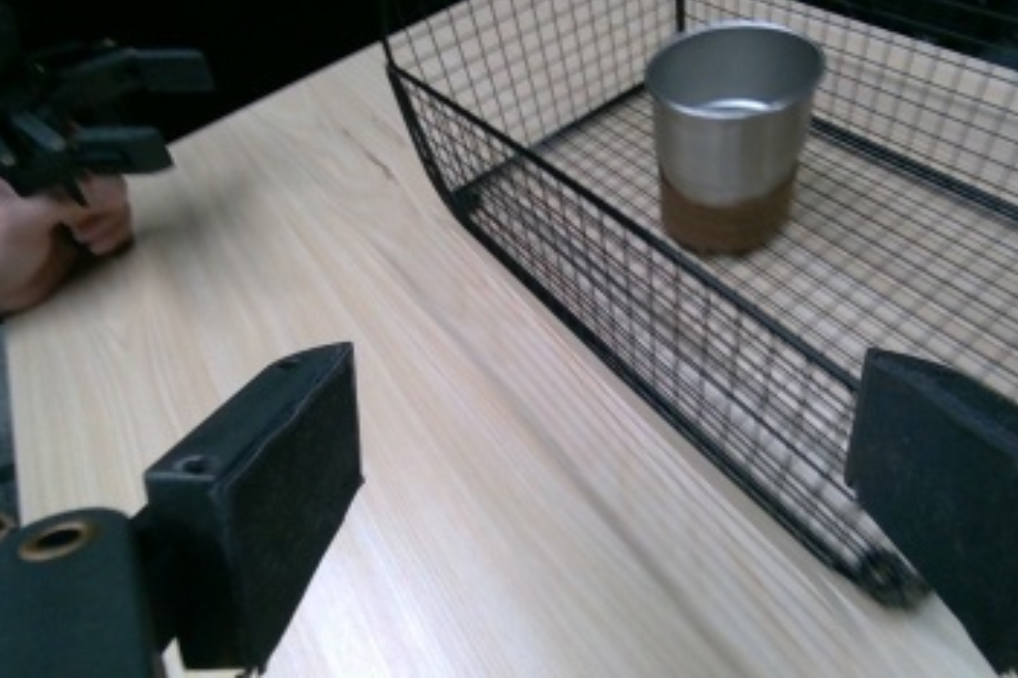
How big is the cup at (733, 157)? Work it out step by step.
True size ~ 11.1 cm
Edge pixels: (733, 21), (733, 250)
Size in pixels = 250 - 21 = 229 px
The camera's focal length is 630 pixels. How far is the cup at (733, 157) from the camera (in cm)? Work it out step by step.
Depth = focal length * true size / size in pixels = 630 * 11.1 / 229 = 30.5 cm
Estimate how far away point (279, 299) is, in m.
0.381
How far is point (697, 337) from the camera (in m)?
0.305
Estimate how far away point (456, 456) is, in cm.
29.0
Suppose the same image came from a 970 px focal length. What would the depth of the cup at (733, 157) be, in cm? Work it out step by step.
Depth = focal length * true size / size in pixels = 970 * 11.1 / 229 = 47.0 cm
